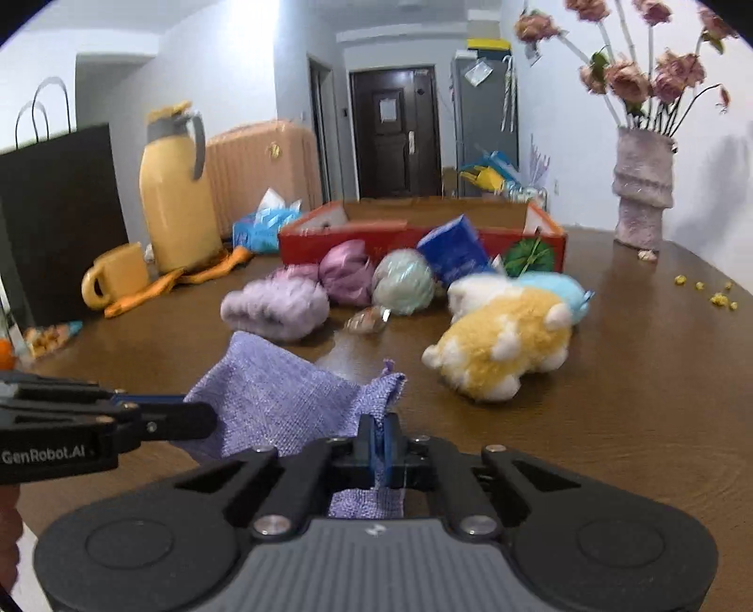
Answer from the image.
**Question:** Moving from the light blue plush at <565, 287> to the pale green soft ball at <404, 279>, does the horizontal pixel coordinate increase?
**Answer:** no

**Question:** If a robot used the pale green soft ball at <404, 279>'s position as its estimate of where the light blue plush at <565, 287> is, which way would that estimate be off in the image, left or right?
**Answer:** left

